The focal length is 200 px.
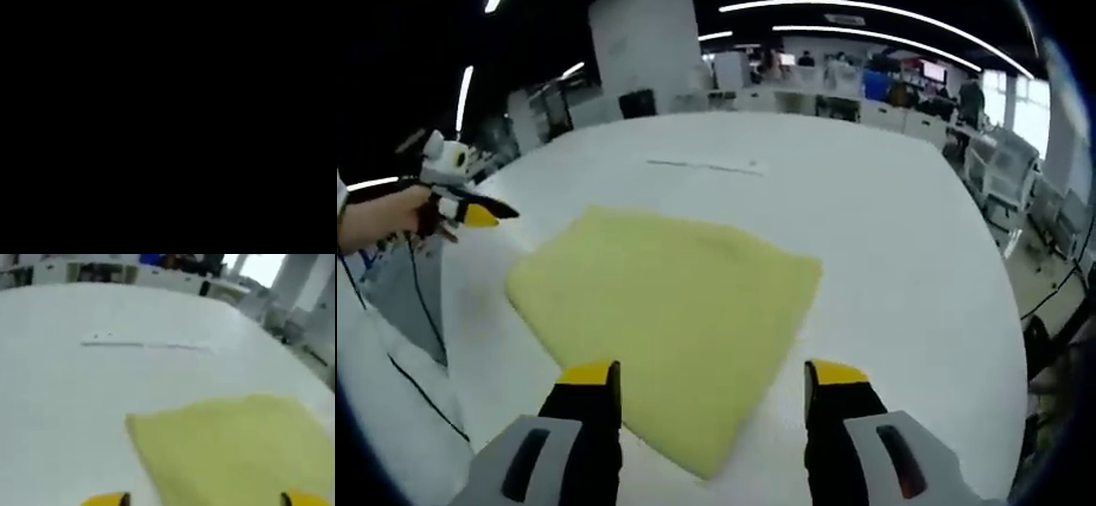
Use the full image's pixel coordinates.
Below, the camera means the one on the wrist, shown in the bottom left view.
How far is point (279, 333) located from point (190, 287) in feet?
6.111

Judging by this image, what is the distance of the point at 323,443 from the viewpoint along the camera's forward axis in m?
0.289

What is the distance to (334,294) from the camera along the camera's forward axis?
10.682 ft

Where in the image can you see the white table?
[7, 405]

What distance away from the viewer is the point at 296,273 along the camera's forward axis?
10.209ft

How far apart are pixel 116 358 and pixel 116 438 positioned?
0.174 m

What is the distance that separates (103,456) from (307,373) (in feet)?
2.199

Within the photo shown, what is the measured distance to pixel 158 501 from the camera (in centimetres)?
17.2

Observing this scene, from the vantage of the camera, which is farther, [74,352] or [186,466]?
[74,352]

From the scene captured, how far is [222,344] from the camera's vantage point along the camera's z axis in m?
0.536

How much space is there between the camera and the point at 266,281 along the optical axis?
197.44 inches

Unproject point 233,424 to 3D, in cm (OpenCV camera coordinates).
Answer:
(9.6, 6.4, 27.8)

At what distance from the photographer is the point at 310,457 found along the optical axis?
254 mm

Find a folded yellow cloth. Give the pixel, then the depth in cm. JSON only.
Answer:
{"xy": [224, 463], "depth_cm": 21.7}

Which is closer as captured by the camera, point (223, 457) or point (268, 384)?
point (223, 457)

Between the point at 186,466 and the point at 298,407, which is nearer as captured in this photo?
the point at 186,466

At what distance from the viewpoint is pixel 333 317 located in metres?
3.367

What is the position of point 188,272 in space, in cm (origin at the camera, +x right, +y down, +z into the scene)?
(20.4, -135.0, 225.9)

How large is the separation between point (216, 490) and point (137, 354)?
282 mm
